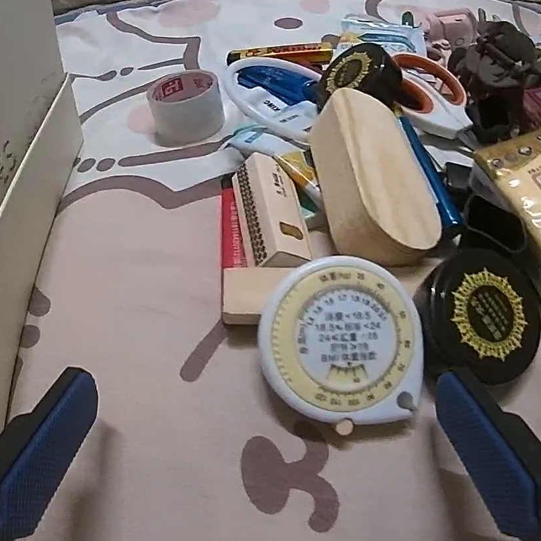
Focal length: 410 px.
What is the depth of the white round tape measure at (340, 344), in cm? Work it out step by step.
True span ≈ 5.3 cm
Opposite edges: (322, 258), (358, 424)
Span in pixels = √((358 − 322)² + (424 − 258)²) = 170 px
Depth = focal length × true span ÷ span in pixels = 410 × 5.3 ÷ 170 = 12.8 cm
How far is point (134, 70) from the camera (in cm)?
29.9
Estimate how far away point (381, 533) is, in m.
0.098
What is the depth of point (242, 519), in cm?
10.3
